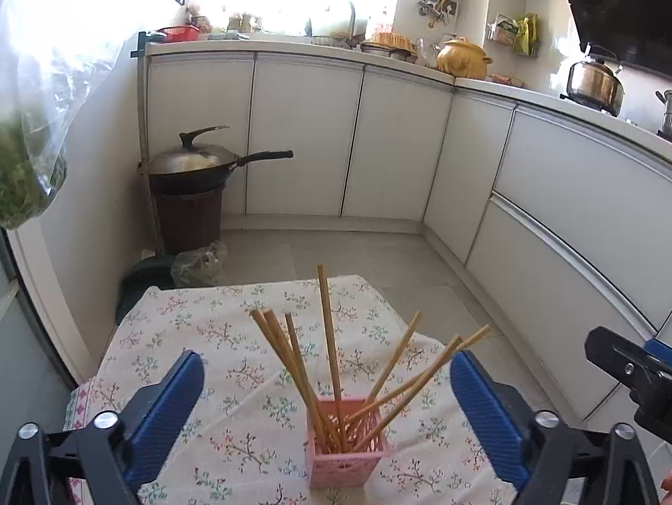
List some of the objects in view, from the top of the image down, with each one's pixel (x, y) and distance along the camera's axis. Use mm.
- red plastic basket: [184, 33], 854 mm
- yellow ceramic pot: [459, 57], 981 mm
- black wok with lid: [191, 168], 815 mm
- brown bucket: [192, 221], 940 mm
- clear plastic bag: [199, 267], 828 mm
- wooden chopstick: [320, 419], 296 mm
- wooden chopstick: [318, 425], 287 mm
- pink plastic basket: [324, 471], 278 mm

